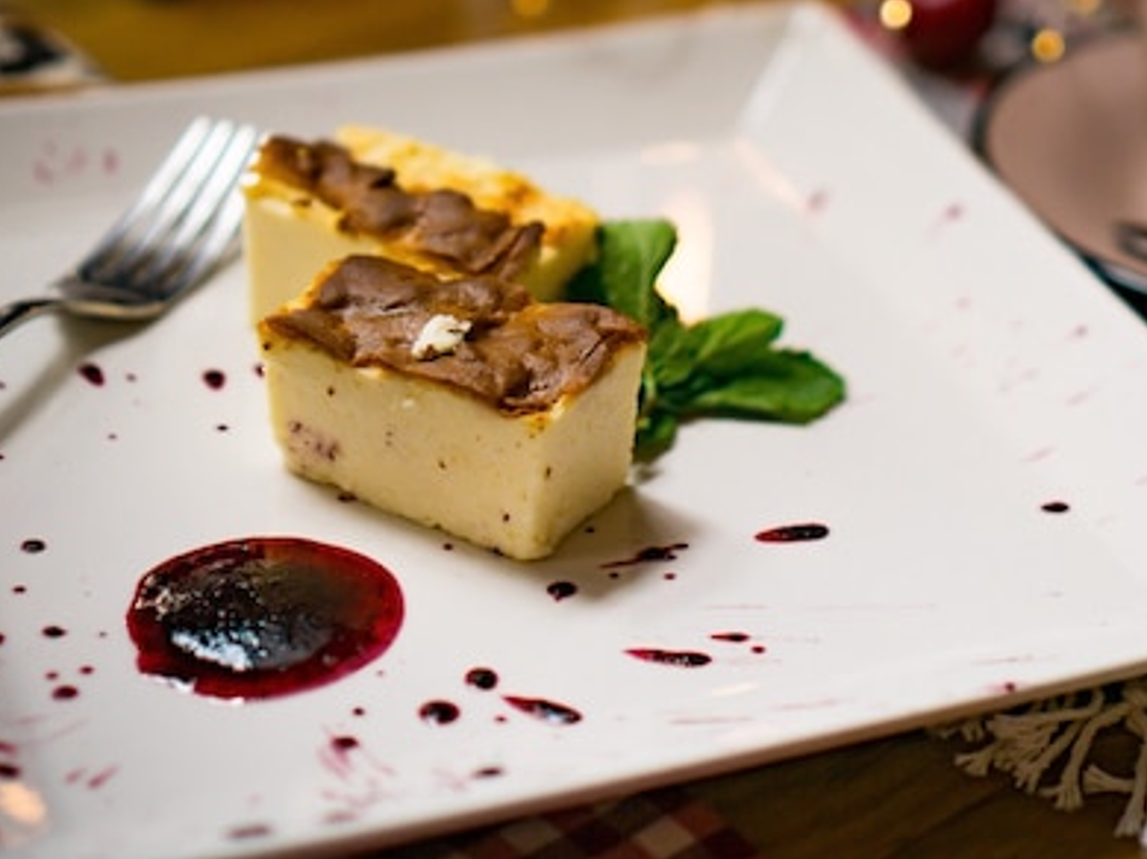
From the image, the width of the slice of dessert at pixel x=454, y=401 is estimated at 41 millimeters.
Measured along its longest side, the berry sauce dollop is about 43 millimeters.
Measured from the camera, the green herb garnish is 545 millimeters away.
